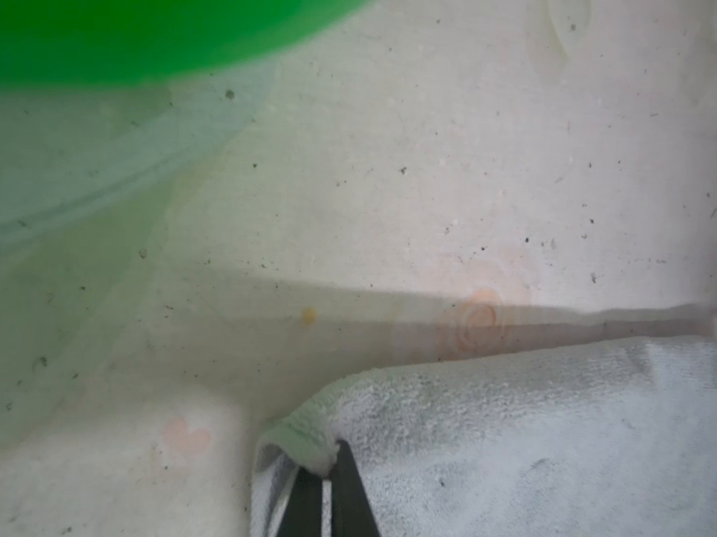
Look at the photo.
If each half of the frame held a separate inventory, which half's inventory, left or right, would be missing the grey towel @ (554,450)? Left
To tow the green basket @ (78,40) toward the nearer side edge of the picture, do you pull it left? Yes
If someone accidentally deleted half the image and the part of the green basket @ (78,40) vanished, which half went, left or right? Left
